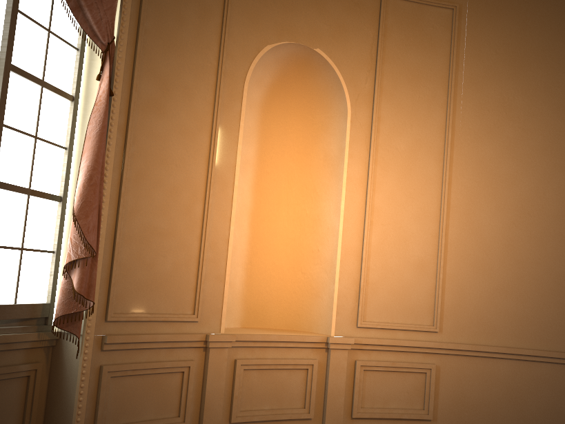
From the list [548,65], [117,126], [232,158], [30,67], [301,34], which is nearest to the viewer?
[30,67]

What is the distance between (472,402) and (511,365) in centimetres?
45

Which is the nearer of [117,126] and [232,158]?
[117,126]

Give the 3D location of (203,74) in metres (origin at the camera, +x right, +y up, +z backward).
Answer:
(-0.54, 0.96, -4.32)

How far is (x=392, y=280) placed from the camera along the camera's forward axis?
495 centimetres

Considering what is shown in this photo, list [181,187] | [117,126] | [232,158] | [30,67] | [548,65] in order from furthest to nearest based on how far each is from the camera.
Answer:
[548,65]
[232,158]
[181,187]
[117,126]
[30,67]

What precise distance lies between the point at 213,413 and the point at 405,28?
3.45m

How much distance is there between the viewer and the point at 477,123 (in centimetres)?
516

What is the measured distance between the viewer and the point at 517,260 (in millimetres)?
5014

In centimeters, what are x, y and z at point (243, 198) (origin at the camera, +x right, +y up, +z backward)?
(-31, 11, -495)

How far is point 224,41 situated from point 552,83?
283 centimetres

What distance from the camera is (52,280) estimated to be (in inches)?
147

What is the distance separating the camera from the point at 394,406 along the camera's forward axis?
4.86 m

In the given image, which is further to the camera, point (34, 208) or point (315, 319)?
point (315, 319)

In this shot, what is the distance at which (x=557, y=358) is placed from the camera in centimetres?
485

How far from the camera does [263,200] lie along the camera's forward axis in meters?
5.10

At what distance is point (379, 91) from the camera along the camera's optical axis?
5043mm

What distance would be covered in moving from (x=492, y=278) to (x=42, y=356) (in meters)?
3.45

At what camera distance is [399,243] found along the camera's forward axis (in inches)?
196

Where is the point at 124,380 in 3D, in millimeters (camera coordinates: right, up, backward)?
(-977, -1049, -3847)

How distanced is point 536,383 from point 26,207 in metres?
4.03

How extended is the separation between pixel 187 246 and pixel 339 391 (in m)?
1.66

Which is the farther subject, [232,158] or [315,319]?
[315,319]
